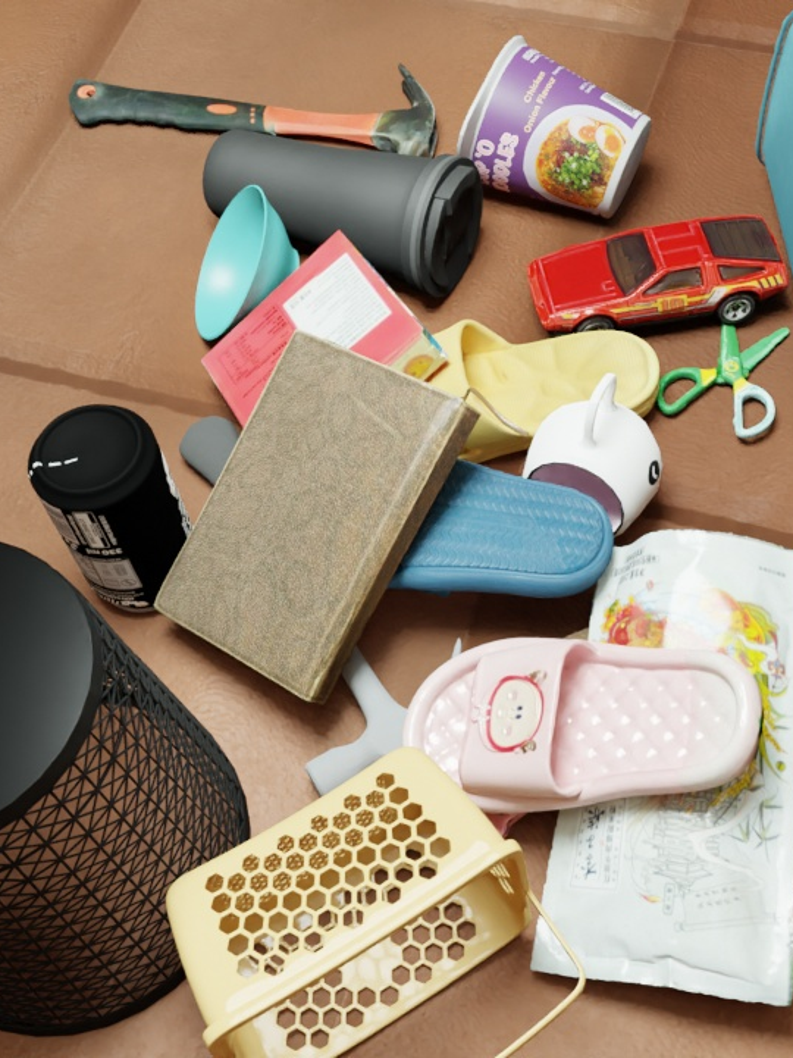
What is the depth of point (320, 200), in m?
1.004
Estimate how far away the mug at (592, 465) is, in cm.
89.8
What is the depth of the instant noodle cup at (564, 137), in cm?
106.7
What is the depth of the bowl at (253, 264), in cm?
103.6
